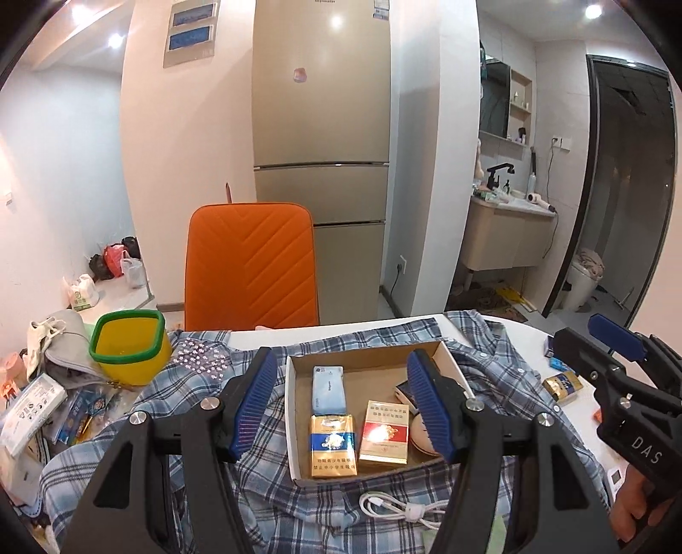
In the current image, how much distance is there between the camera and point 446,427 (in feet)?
0.209

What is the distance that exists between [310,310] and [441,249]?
0.910 m

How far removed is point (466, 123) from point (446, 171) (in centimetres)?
27.3

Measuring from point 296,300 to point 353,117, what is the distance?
692 millimetres

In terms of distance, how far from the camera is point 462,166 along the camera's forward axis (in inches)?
41.34

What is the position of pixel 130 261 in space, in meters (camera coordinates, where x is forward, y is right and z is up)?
(1.799, -1.890, 0.204)

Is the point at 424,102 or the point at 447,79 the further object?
the point at 424,102

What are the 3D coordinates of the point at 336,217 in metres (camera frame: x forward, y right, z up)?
(1.011, -0.011, 0.262)

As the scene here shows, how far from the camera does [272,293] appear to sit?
63.2cm

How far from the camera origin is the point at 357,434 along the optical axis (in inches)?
11.50

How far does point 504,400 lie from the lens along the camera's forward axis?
0.995 ft

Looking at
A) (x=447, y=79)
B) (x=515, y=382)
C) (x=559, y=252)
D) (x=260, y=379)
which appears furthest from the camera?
(x=559, y=252)

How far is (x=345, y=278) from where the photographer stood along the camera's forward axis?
45.74 inches

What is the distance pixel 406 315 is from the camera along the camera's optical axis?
4.954ft

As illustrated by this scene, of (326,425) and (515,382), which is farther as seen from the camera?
(515,382)

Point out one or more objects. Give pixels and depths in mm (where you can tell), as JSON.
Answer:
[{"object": "worktop", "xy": [524, 341], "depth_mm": 438}, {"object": "shallow cardboard box", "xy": [362, 362], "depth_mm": 381}, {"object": "gold cigarette pack", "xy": [333, 445], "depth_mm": 261}, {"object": "blue plaid shirt", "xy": [171, 409]}, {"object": "coiled white cable", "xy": [397, 509]}, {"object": "pale blue packet", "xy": [328, 390], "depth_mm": 323}]

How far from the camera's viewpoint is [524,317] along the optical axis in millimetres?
1622

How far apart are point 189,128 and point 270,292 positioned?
1178 millimetres
